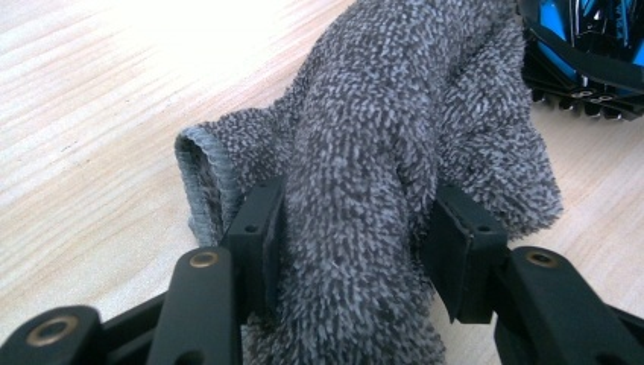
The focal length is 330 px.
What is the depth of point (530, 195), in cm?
8.4
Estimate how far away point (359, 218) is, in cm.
7.2
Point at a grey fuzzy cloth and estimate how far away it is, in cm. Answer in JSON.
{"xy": [398, 114], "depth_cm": 7.8}
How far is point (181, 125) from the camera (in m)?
0.135
